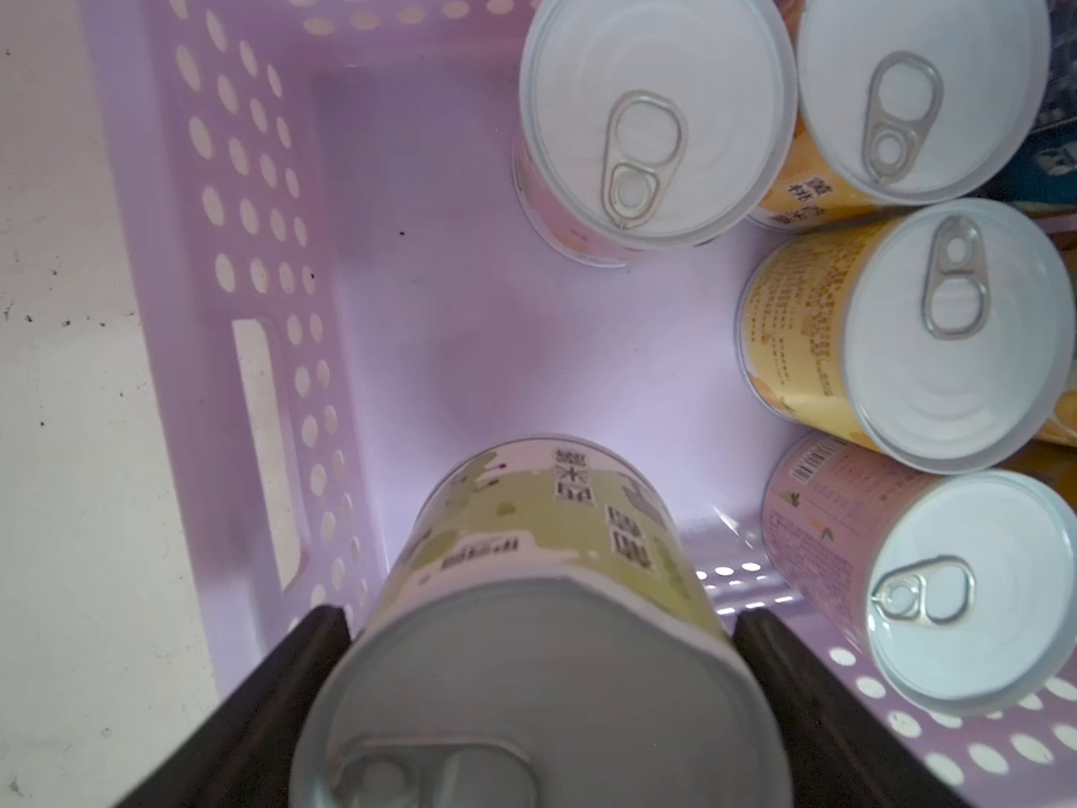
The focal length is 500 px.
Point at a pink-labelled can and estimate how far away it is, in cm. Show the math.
Pixel: (946, 568)
Opposite edges: (899, 691), (942, 476)
Size in the image = sqrt((942 - 899)^2 + (691 - 476)^2) = 219 px
Physical size ≈ 6.6 cm
Depth = focal length * physical size / size in the image = 500 * 6.6 / 219 = 15.1 cm
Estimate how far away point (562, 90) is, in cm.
13.1
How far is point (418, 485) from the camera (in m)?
0.20
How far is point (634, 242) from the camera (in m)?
0.14
